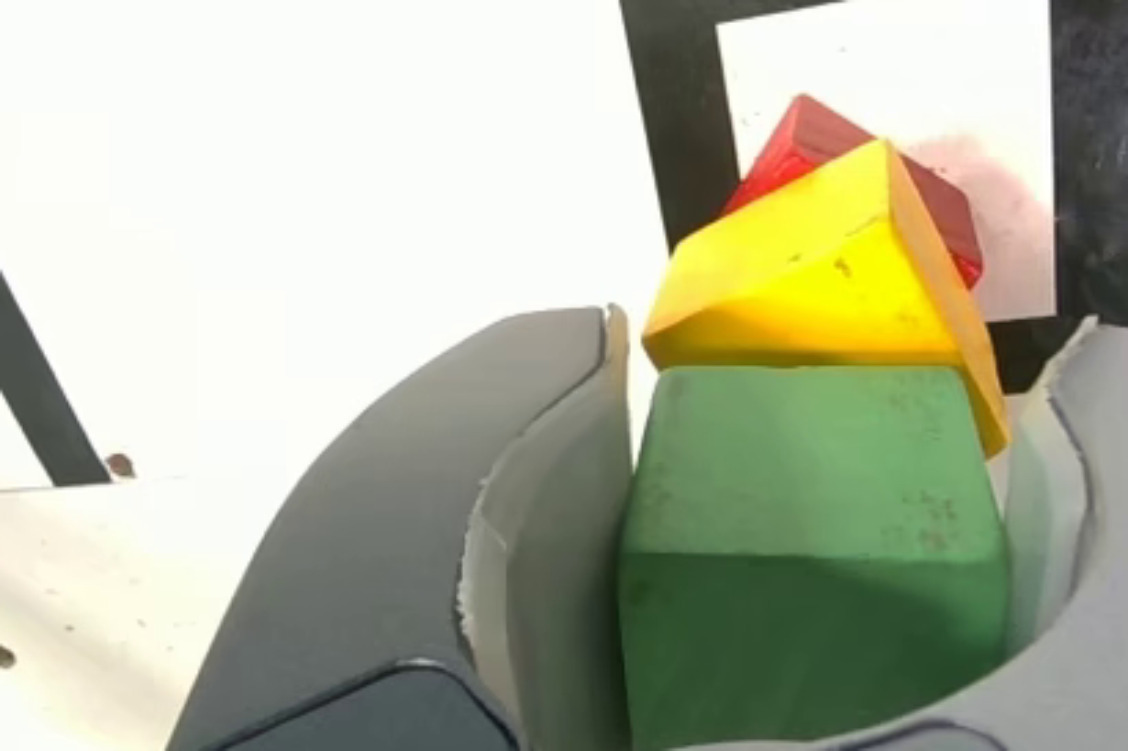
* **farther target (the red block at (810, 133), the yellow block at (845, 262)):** The red block
